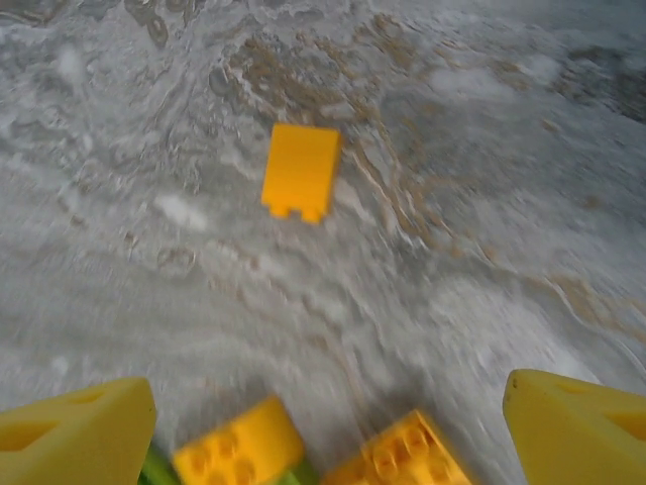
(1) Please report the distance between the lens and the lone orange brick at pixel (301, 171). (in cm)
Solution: I'd estimate 18.2 cm.
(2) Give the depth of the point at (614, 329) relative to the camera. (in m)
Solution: 0.172 m.
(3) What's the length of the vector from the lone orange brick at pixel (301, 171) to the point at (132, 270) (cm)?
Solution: Best guess: 11.0 cm.
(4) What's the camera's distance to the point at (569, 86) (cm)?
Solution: I'd say 17.6 cm.
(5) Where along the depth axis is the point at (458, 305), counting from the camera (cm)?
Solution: Looks like 18.4 cm.
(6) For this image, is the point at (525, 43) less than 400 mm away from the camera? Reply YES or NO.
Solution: YES
